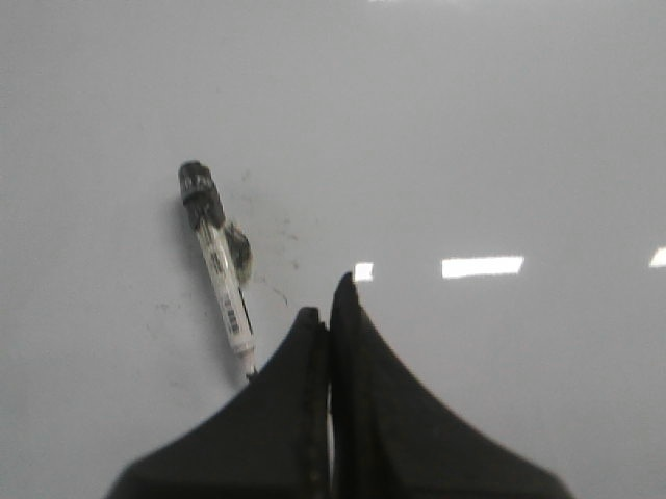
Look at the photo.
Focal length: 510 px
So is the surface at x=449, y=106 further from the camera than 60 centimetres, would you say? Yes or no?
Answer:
no
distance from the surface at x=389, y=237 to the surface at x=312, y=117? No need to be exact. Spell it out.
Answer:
ten centimetres
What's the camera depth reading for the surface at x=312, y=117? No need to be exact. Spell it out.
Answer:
thirty-five centimetres
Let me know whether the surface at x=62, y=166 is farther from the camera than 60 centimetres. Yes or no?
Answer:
no
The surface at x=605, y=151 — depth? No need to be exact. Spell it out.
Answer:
thirty-five centimetres
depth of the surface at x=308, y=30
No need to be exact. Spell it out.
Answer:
thirty-six centimetres
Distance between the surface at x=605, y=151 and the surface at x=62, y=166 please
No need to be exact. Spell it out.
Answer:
thirty-seven centimetres
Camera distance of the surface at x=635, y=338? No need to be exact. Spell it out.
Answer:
thirty-three centimetres
